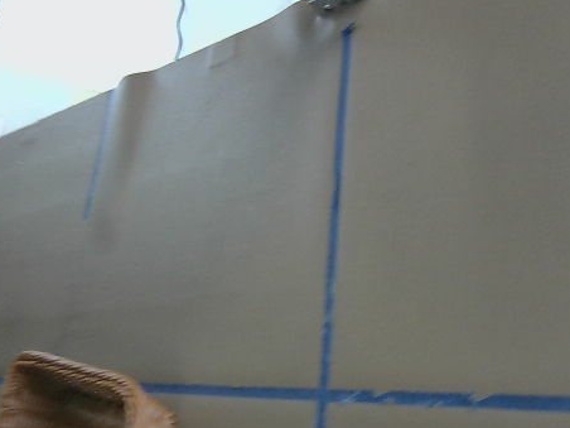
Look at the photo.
(1) Given the spot at pixel [286, 395] and the spot at pixel [516, 205], return the one closer to the camera.
Solution: The spot at pixel [516, 205] is closer.
(2) Please identify which of the spot at pixel [416, 225] and the spot at pixel [129, 9] is nearest the camera.
Solution: The spot at pixel [416, 225], I think.
(3) I want to know how far the spot at pixel [285, 138] is from the spot at pixel [286, 395].
Solution: Looks like 249mm.
(4) Is the spot at pixel [483, 394] more than 300mm from where the picture was taken?
Solution: Yes
(5) Report the depth value at the spot at pixel [71, 212].
Solution: About 807mm.
(6) Compute the depth of the spot at pixel [285, 138] in camera coordinates.
Solution: The spot at pixel [285, 138] sits about 586mm away.
(7) how far the spot at pixel [483, 394] from the spot at pixel [516, 205]
Solution: roughly 136mm
